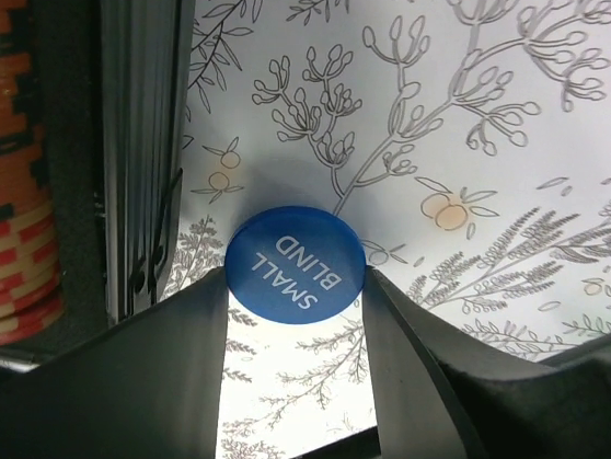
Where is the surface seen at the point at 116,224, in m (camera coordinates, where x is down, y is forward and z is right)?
(-0.001, 0.087, -0.039)

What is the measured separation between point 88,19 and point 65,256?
5.0cm

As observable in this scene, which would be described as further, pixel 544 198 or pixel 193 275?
pixel 193 275

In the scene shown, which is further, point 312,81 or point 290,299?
point 290,299

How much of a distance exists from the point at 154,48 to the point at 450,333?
81 mm

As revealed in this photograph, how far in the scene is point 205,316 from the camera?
100 mm

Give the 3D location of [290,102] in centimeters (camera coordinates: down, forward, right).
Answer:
(-3.8, 12.7, -0.4)

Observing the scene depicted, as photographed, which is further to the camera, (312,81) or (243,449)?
(243,449)

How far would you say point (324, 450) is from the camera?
233mm

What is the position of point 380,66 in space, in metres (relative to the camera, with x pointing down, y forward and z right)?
(-0.046, 0.121, 0.021)

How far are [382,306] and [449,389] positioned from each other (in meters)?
0.048

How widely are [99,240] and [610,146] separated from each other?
14.8cm

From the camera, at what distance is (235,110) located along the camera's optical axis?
5.07 inches

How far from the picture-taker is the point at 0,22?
63mm

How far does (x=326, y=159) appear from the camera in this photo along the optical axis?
137mm

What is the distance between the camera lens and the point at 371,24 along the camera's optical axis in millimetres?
115

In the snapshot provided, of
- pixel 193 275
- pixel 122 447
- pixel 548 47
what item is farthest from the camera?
pixel 193 275

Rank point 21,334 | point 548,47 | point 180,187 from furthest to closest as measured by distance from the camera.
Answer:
point 180,187, point 548,47, point 21,334

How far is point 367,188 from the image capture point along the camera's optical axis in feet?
0.468

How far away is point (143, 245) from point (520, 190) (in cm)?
11.8

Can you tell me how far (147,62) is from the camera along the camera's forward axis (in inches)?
3.04

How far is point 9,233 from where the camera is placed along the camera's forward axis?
3.14 inches

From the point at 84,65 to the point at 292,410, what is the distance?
0.184 m
